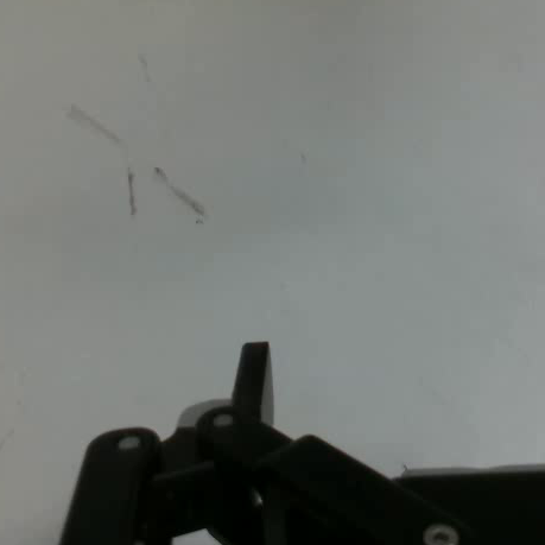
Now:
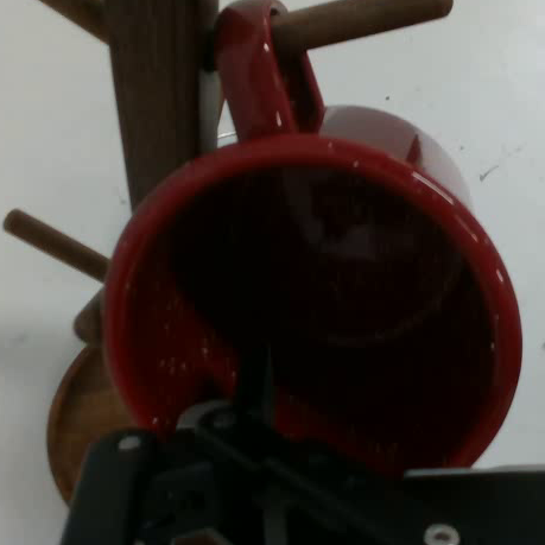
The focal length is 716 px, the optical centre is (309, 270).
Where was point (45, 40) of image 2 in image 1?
out of view
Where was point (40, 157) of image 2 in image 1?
out of view
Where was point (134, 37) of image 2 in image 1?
out of view
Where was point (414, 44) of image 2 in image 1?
out of view
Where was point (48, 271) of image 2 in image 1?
out of view
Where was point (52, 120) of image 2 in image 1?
out of view
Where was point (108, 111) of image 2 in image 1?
out of view
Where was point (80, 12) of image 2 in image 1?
out of view
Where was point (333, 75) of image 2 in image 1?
out of view
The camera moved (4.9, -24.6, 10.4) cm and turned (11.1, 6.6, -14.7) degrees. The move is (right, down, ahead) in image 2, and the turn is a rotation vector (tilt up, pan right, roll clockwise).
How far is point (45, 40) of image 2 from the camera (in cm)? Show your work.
In image 1: out of view, so can't triangulate
Depth ≈ 54.0 cm
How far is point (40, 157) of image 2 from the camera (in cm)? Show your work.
In image 1: out of view, so can't triangulate
Depth ≈ 48.5 cm
